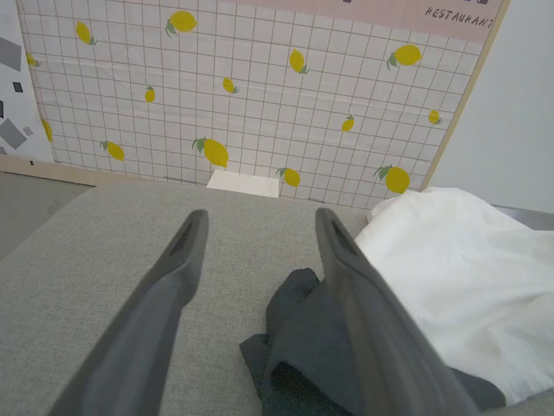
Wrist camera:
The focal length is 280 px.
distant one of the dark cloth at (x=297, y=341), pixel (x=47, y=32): pixel (x=47, y=32)
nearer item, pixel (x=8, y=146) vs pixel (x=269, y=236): pixel (x=269, y=236)
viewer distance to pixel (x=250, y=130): 86 centimetres
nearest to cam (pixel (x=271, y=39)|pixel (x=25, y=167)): pixel (x=271, y=39)
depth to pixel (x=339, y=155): 90 centimetres
